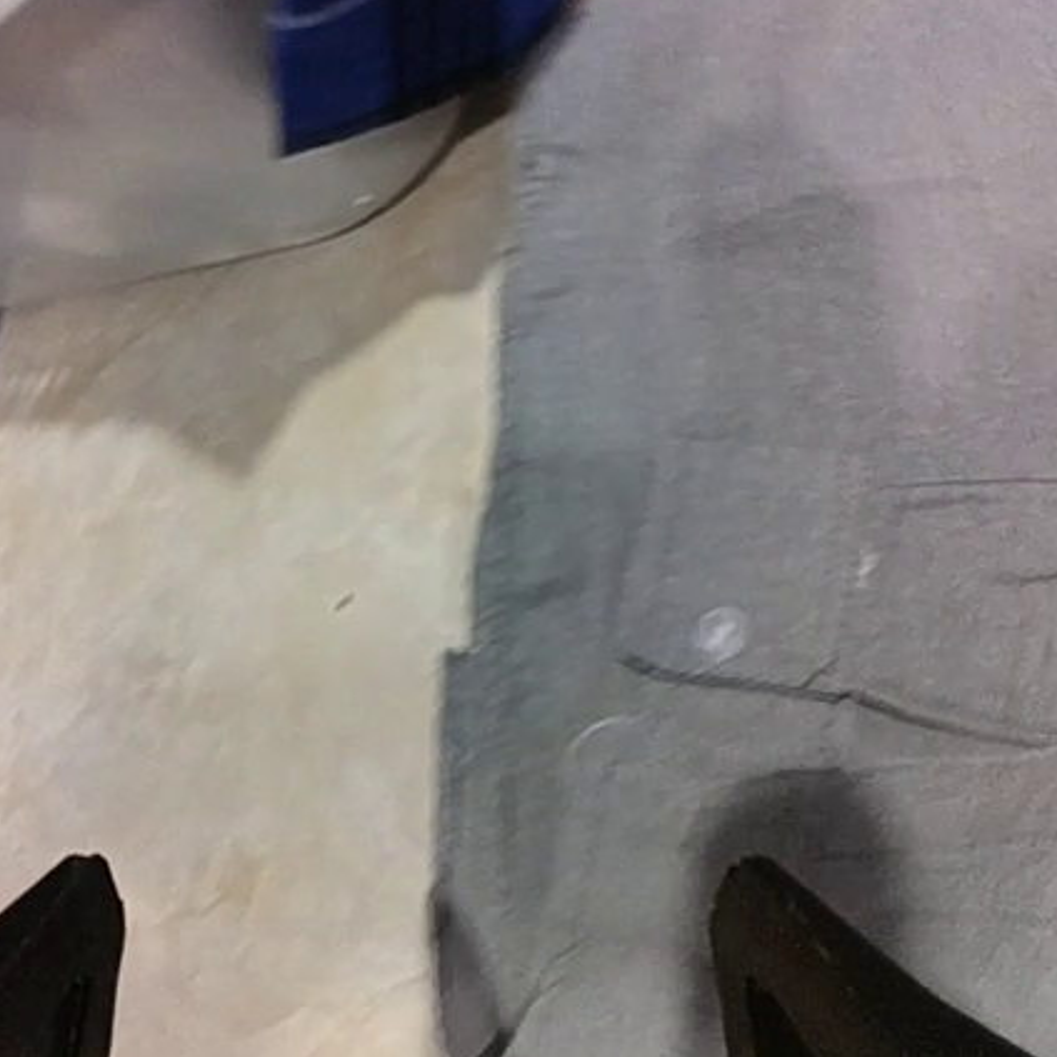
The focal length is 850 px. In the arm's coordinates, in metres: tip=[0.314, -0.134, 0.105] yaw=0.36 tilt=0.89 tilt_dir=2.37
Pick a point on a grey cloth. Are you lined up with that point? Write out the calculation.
Grey cloth: pixel (850, 563)
Going straight down, the gripper lands at: (618, 844)
Error right in the picture: about 0.055 m
Error up in the picture: about 0.056 m
Picture right, in the arm's axes = (cos(yaw), sin(yaw)) = (cos(0.36), sin(0.36)) = (0.936, 0.352)
Picture up, in the arm's axes = (-sin(yaw), cos(yaw)) = (-0.352, 0.936)
Move = error right * picture right + error up * picture up = 0.055 * (0.936, 0.352) + 0.056 * (-0.352, 0.936) = (0.032, 0.072) m
Target = tip + move = (0.314, -0.134) + (0.032, 0.072) = (0.346, -0.062) m
Distance to move = sqrt(0.032^2 + 0.072^2) = 0.079 m
Lined up (within 0.02 m)? 0.079 >= 0.02, so no
